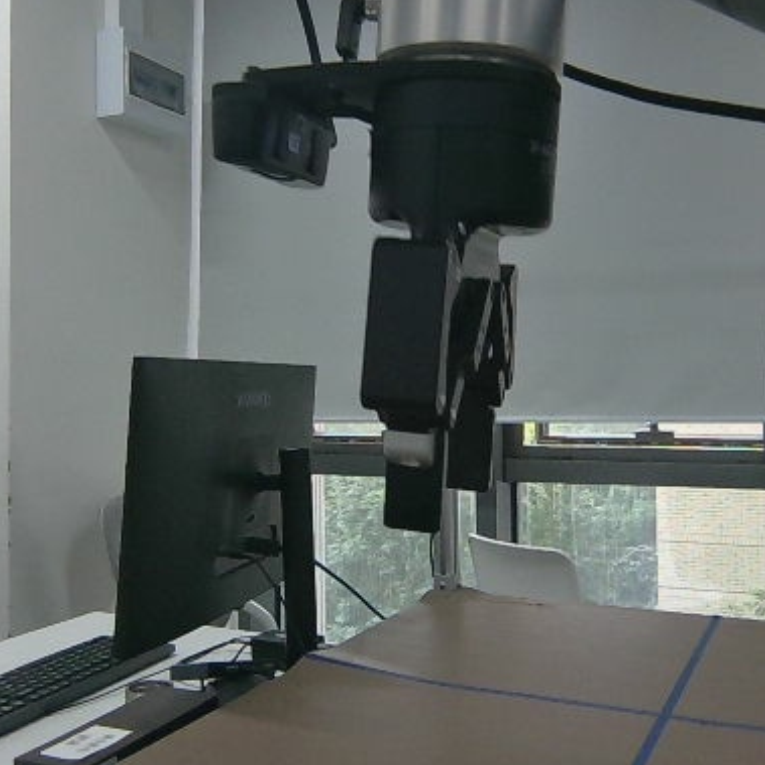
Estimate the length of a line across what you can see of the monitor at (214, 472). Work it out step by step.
True span: about 31.3 cm
Edge pixels: (214, 362), (214, 618)
Span in the image = 618 - 362 = 256 px
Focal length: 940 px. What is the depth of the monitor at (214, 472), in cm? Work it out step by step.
Depth = focal length * true span / span in the image = 940 * 31.3 / 256 = 114.9 cm
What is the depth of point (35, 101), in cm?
236.3
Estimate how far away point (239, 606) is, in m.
1.201
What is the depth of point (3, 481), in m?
2.241
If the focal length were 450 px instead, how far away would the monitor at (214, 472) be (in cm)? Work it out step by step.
Depth = focal length * true span / span in the image = 450 * 31.3 / 256 = 55.0 cm
